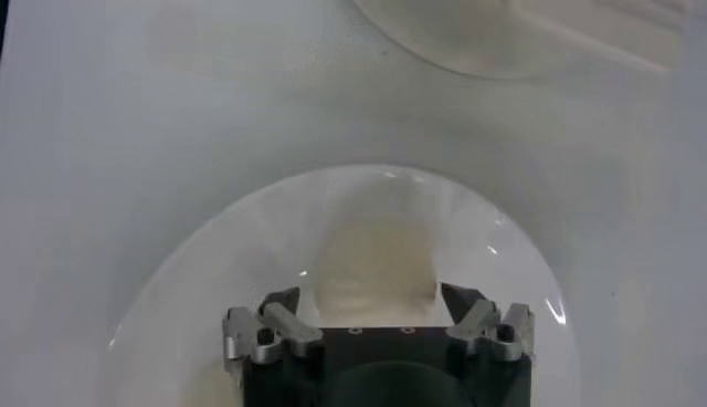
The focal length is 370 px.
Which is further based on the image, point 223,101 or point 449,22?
point 449,22

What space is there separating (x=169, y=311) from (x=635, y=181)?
14.53 inches

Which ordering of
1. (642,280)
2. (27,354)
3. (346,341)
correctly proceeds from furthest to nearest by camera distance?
(642,280) > (27,354) > (346,341)

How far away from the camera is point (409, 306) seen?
246mm

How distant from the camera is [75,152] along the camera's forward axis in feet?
0.68

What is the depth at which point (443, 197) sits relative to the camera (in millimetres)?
236

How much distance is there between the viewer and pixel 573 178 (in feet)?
0.96

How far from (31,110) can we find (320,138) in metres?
0.16

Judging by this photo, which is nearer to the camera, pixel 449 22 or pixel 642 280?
pixel 449 22

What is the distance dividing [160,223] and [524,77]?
0.28m

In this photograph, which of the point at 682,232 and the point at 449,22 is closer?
the point at 449,22

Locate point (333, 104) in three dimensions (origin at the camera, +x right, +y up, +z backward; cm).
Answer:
(-1.6, 7.1, -24.4)

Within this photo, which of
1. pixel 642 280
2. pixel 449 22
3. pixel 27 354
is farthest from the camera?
pixel 642 280

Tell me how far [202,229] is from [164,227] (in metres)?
0.04

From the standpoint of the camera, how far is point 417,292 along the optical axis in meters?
0.25

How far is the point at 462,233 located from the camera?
0.809 feet

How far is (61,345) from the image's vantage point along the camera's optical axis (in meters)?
0.20

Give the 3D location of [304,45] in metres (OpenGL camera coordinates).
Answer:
(-0.034, 0.108, -0.240)

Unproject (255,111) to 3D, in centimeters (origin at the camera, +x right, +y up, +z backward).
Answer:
(-6.4, 6.3, -23.2)

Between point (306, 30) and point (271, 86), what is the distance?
0.150ft

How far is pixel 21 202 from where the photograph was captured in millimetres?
200

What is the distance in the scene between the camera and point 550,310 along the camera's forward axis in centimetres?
25.9

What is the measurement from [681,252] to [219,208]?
0.39m
